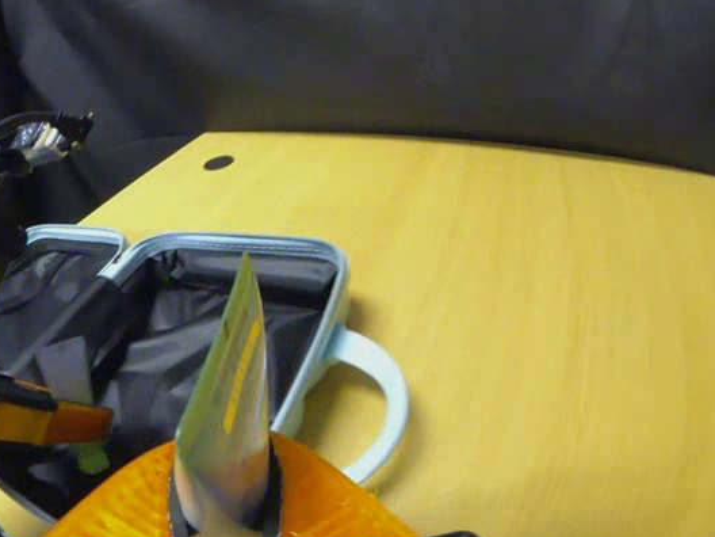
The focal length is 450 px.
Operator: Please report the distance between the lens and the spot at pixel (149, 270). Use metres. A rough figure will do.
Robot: 0.45 m.
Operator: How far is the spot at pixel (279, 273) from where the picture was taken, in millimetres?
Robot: 413 mm.
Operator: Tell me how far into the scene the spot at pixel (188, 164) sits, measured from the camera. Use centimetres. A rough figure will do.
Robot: 74 cm.
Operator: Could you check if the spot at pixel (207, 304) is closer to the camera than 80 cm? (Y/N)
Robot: Y.
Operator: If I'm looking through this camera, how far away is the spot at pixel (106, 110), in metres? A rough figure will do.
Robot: 0.75 m.
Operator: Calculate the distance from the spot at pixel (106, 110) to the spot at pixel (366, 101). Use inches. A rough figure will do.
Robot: 22 in.
